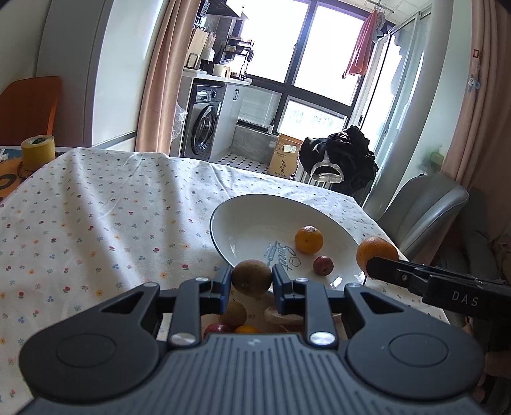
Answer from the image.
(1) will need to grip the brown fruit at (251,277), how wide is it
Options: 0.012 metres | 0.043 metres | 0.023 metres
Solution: 0.023 metres
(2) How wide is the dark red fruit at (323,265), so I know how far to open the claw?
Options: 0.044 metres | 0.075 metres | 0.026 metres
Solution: 0.026 metres
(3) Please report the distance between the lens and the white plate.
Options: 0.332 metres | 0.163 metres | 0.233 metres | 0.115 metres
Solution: 0.332 metres
